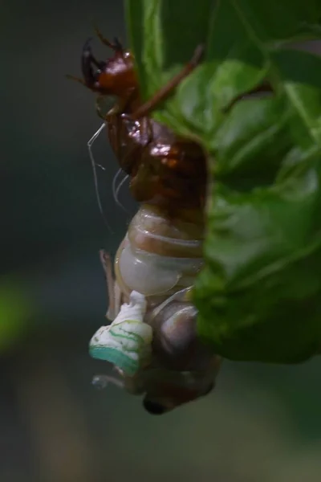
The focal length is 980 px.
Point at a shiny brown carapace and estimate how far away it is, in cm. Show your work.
Location: (144, 136)
Opposite edges: (96, 30), (188, 208)
Size in pixels = sqrt((188 - 96)**2 + (208 - 30)**2) = 200 px
Real size ~ 2.7 cm
Depth = focal length * real size / size in pixels = 980 * 2.7 / 200 = 13.2 cm
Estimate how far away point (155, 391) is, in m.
0.148
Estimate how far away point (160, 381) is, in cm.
14.6
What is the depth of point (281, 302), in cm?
10.7
